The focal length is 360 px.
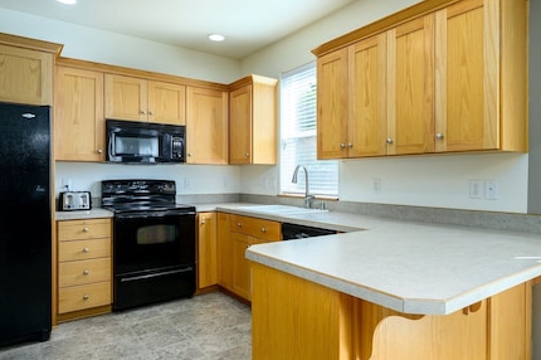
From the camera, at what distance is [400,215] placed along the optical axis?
103 inches

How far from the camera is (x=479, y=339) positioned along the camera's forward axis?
1.62 m

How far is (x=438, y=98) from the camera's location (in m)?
2.02

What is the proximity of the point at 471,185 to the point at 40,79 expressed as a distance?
128 inches

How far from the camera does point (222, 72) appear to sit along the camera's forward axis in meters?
4.58

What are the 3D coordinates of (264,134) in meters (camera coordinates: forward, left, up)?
(3.94, 0.05, 0.51)

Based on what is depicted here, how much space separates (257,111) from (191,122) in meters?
0.75

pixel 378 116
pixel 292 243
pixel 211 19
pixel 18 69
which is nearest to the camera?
pixel 292 243

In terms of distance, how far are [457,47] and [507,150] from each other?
63 cm

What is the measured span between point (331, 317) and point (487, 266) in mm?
582

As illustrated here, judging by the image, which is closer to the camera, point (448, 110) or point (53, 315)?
point (448, 110)

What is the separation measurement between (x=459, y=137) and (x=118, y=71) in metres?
3.11

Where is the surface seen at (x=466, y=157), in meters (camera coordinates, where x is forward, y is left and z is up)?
(2.22, -1.25, 0.14)

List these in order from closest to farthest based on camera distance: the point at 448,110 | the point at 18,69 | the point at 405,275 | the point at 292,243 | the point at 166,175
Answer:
1. the point at 405,275
2. the point at 292,243
3. the point at 448,110
4. the point at 18,69
5. the point at 166,175

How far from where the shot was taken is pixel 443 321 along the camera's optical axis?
1.46 meters

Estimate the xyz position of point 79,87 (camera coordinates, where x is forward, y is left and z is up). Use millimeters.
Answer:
(3381, 1753, 860)

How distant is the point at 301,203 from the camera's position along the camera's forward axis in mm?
3618

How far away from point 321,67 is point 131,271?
2.43 meters

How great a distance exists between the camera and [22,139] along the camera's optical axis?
2.65 meters

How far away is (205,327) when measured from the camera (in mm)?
2957

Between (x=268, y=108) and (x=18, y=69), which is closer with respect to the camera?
(x=18, y=69)

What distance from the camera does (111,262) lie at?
3.25 metres

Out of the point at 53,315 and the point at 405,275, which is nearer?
the point at 405,275
